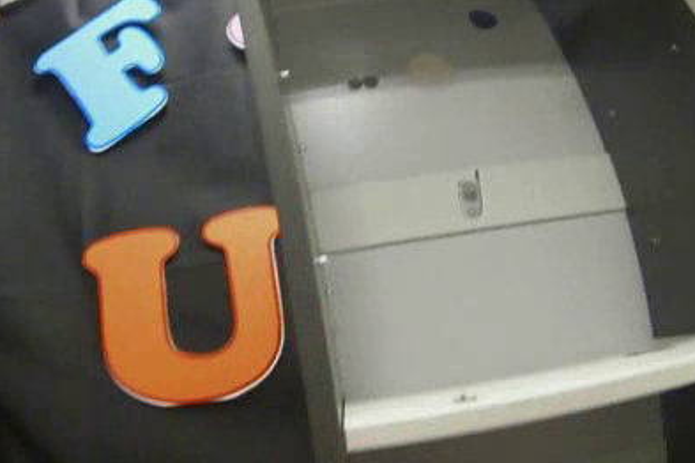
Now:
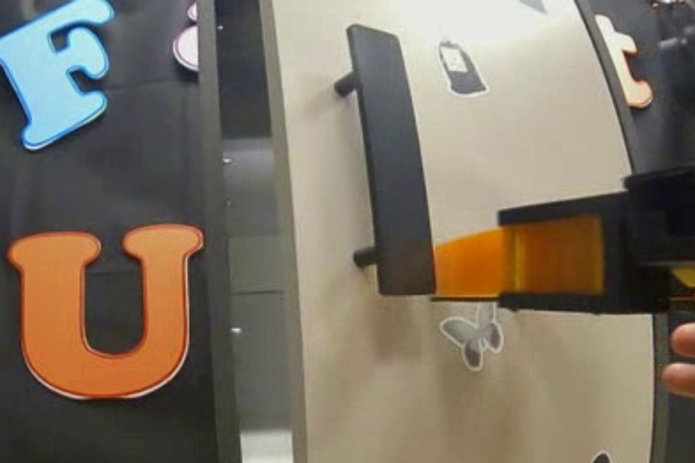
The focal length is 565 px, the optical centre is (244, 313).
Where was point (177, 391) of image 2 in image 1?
[276, 386]
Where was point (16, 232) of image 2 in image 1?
[89, 237]
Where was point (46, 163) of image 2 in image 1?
[113, 164]
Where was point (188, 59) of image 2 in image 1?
[239, 38]
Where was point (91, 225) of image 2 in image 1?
[166, 219]
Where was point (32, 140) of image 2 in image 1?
[96, 143]
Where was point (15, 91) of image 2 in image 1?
[72, 97]
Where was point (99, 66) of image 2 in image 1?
[154, 61]
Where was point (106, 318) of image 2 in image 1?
[192, 315]
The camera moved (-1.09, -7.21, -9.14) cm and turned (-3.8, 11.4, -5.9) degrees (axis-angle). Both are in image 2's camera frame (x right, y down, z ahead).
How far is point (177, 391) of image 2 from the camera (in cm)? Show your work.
In image 1: (276, 386)
Lens distortion: too large to triangulate
Depth by eye ≈ 82.1 cm
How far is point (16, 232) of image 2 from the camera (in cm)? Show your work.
In image 1: (89, 237)
Lens distortion: too large to triangulate
Depth by eye ≈ 85.6 cm
